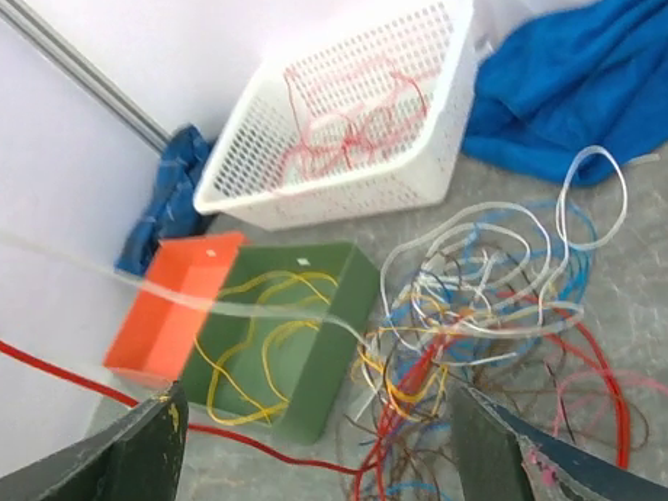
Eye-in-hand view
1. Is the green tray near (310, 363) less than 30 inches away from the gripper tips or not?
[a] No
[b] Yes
[b] Yes
